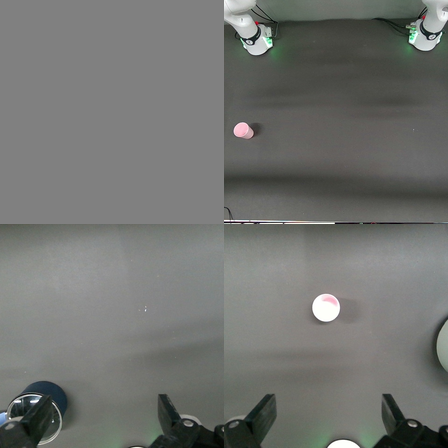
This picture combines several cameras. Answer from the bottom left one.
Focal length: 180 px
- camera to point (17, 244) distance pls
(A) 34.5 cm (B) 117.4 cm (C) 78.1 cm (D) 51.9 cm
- (D)
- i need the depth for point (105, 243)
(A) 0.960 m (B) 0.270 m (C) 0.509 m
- (C)
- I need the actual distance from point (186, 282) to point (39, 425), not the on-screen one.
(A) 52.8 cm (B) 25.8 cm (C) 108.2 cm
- (A)
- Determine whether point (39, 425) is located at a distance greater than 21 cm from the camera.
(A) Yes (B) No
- (B)
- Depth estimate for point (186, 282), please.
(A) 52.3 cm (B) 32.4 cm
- (A)
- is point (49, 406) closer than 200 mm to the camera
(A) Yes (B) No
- (A)
